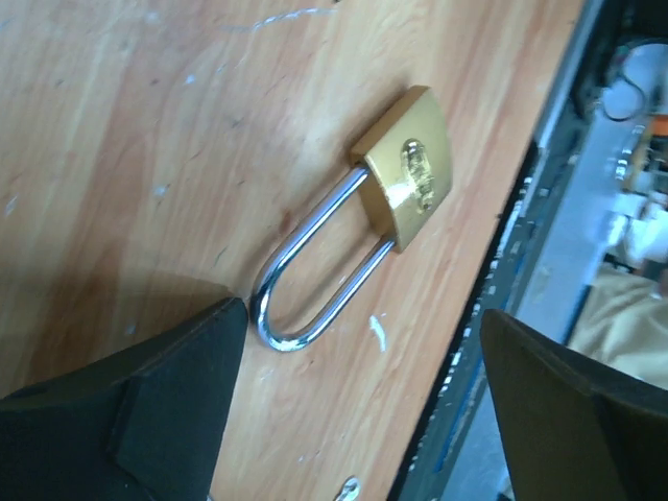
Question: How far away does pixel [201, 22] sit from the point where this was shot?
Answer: 11.4 centimetres

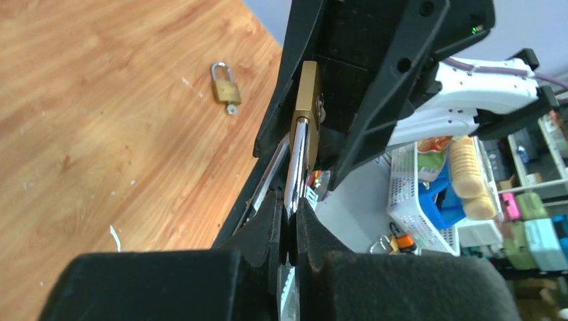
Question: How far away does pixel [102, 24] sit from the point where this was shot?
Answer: 39.9 centimetres

